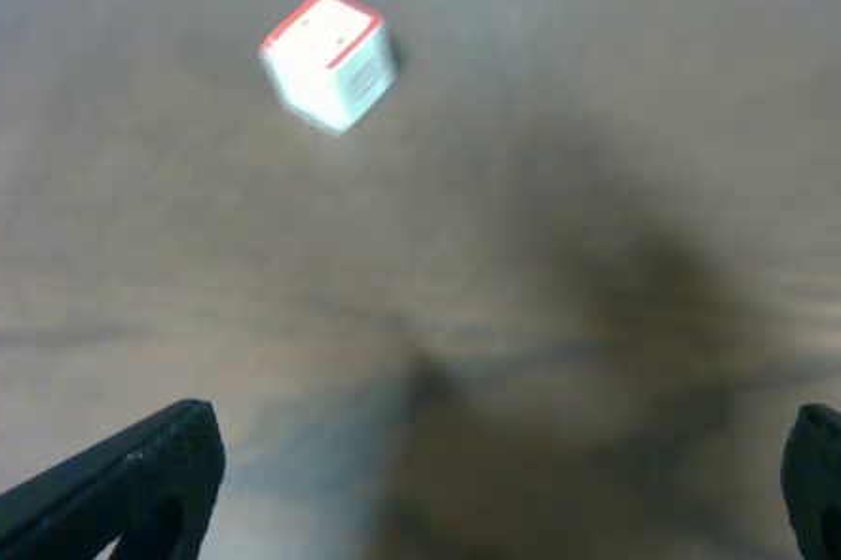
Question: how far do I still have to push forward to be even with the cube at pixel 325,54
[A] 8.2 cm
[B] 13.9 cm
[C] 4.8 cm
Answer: B

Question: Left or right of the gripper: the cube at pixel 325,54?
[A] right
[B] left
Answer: B

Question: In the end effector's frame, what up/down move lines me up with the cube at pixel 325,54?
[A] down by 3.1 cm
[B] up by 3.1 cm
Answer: B

